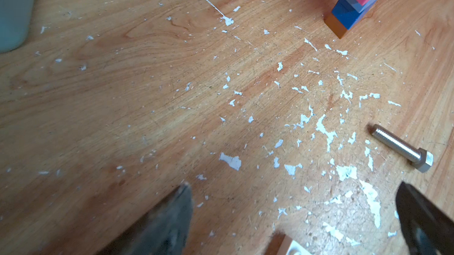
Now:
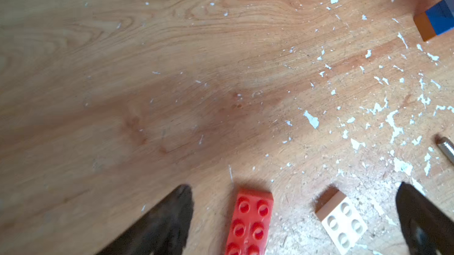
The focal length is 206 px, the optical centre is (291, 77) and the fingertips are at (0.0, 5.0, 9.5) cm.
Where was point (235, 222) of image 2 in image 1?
out of view
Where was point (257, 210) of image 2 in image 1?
out of view
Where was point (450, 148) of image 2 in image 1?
[383, 133]
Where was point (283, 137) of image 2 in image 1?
[197, 199]
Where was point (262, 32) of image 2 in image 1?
[144, 76]
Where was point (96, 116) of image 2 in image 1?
out of view
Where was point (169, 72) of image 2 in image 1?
out of view
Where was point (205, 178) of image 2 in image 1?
out of view
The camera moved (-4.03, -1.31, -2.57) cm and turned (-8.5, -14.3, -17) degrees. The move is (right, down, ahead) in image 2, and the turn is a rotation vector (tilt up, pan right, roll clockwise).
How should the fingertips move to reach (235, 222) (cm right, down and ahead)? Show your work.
Same point in image 1: out of view, so can't triangulate
Depth by eye ≈ 17.1 cm
Right of the camera ≈ -4.7 cm
Down from the camera ≈ 11.3 cm
From the fingertips = (right, down, depth) - fingertips = (-4.7, 11.3, 17.1) - (0.0, 5.0, 9.5) = (-4.7, 6.3, 7.6) cm
If I closed now, would that point be between the fingertips? no
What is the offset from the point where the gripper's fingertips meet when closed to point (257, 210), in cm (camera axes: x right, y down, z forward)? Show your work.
Same point in image 1: out of view, so can't triangulate
Depth by eye ≈ 17.2 cm
Right of the camera ≈ -2.8 cm
Down from the camera ≈ 10.4 cm
From the fingertips = (right, down, depth) - fingertips = (-2.8, 10.4, 17.2) - (0.0, 5.0, 9.5) = (-2.8, 5.4, 7.7) cm
If I closed now, would that point be between the fingertips? no
